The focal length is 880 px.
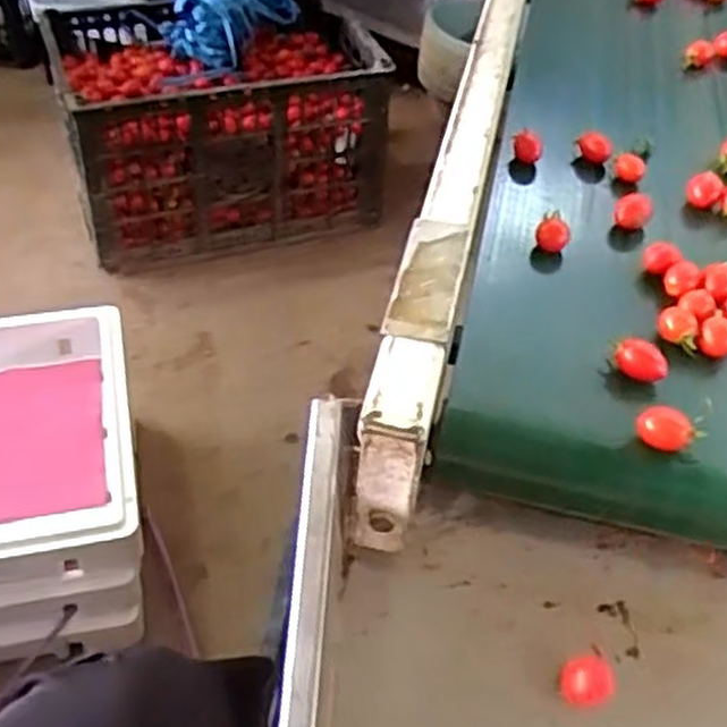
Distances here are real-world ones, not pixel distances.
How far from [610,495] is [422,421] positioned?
13.8 cm

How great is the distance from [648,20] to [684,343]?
1.687ft

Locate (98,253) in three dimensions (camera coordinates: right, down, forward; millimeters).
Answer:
(-414, -171, 1360)

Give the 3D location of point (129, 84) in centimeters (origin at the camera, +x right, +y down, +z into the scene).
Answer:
(-33.8, -40.3, 126.2)

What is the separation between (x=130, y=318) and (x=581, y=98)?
2.519 feet

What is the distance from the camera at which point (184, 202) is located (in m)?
1.353

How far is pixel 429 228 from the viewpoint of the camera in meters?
0.561

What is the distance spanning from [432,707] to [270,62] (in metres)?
1.151

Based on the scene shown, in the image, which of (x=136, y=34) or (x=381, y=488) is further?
(x=136, y=34)

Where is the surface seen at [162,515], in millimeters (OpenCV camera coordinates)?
(-248, 188, 1083)

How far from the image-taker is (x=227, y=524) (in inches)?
40.88

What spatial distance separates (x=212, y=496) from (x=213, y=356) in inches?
9.40

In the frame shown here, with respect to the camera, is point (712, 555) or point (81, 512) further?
point (81, 512)

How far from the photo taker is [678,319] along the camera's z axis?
56.7 cm

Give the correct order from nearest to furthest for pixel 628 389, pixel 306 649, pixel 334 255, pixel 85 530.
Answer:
pixel 306 649 → pixel 628 389 → pixel 85 530 → pixel 334 255

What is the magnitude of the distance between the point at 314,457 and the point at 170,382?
2.576 feet

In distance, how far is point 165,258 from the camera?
54.86 inches

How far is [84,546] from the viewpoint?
85.0 cm

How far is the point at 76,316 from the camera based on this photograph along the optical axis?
41.56 inches

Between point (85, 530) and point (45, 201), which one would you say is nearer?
point (85, 530)

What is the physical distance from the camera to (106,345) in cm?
104.5

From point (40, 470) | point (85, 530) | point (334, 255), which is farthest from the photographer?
point (334, 255)

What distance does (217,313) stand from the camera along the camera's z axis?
4.398 ft
